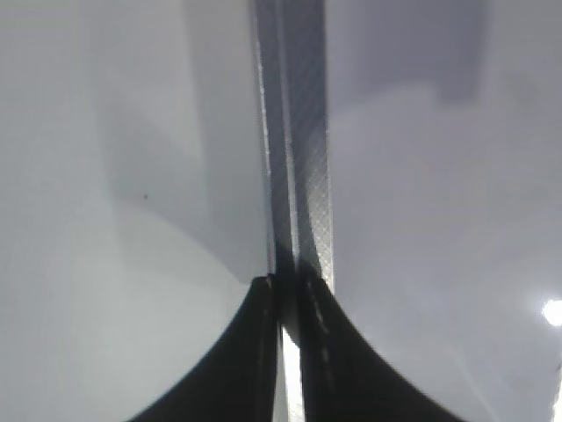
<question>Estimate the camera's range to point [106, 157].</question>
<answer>The estimated depth of point [106, 157] from the camera is 0.108 m.</answer>
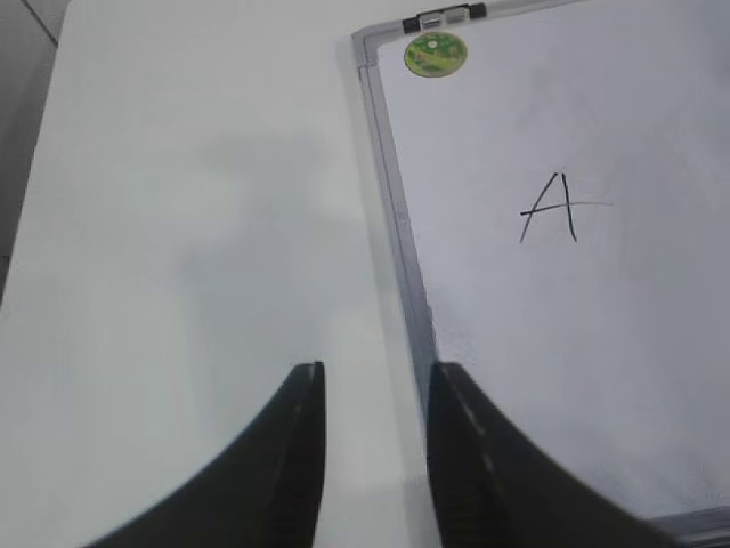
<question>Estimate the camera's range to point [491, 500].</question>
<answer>The estimated depth of point [491, 500] from the camera is 0.071 m.</answer>
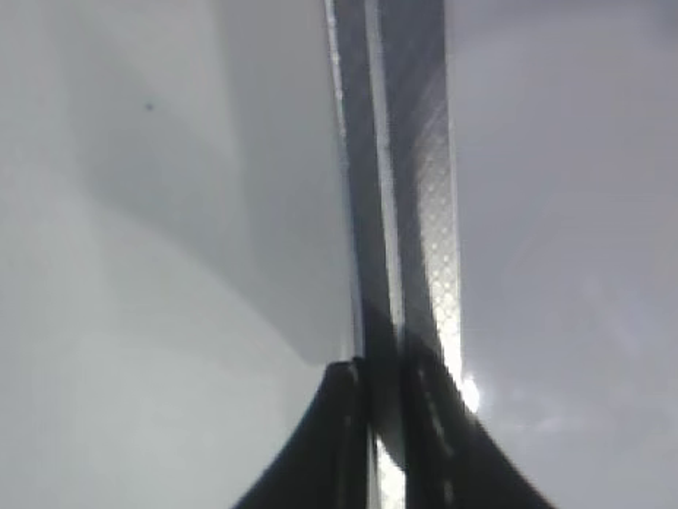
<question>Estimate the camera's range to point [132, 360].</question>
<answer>The estimated depth of point [132, 360] from the camera is 0.126 m.</answer>
